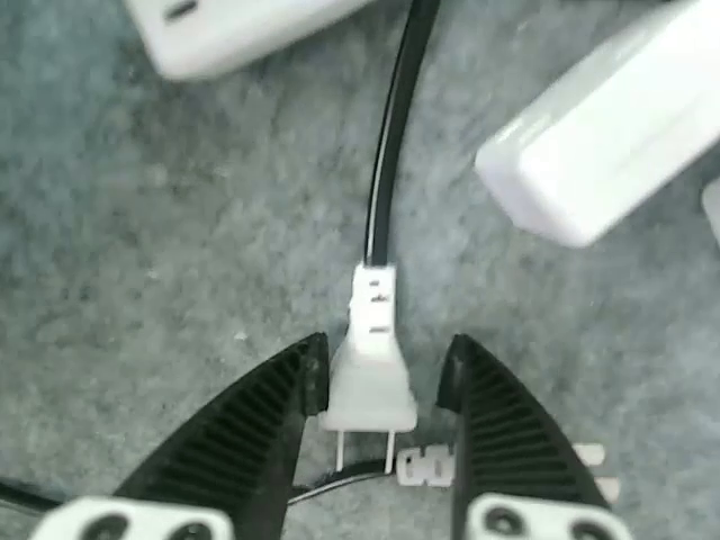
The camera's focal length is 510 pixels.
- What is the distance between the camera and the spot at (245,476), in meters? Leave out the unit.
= 0.086
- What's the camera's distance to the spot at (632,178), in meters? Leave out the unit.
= 0.088
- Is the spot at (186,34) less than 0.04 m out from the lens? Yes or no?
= no
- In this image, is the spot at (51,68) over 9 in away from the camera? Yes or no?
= no
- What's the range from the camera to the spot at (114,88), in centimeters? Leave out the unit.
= 10.9
